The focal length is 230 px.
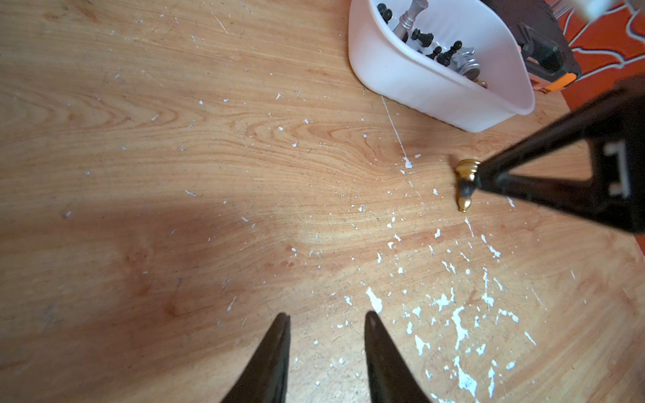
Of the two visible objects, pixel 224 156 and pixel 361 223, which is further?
pixel 361 223

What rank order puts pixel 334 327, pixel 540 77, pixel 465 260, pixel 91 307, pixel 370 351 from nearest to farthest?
pixel 370 351, pixel 91 307, pixel 334 327, pixel 465 260, pixel 540 77

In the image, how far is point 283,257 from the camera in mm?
167

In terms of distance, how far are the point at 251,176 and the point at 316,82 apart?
4.75 inches

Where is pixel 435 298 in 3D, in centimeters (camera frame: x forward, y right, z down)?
(21.1, 10.2, 9.1)

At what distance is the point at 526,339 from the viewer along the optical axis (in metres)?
0.243

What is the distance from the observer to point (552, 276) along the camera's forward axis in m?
0.296

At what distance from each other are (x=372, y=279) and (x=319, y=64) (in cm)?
20.8

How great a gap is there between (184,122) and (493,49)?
1.346 ft

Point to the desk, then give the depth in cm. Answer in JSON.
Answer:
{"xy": [175, 139], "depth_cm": 16.2}

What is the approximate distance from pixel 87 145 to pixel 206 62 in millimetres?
101

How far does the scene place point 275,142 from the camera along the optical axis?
0.633ft

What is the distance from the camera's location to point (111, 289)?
125 millimetres

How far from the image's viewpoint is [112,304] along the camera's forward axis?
4.87 inches

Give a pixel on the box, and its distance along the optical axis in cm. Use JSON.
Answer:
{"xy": [418, 81], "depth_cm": 23.3}

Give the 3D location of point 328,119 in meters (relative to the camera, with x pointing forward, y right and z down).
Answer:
(0.224, 0.002, -0.070)

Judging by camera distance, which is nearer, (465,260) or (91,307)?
(91,307)

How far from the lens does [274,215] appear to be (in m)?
0.174

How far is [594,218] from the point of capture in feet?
0.419
